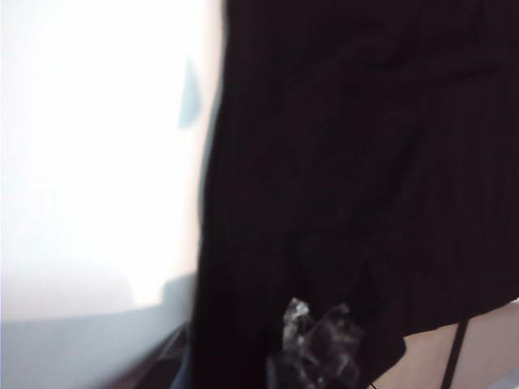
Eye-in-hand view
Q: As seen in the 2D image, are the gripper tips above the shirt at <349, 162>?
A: no
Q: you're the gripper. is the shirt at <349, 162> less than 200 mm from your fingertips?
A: yes
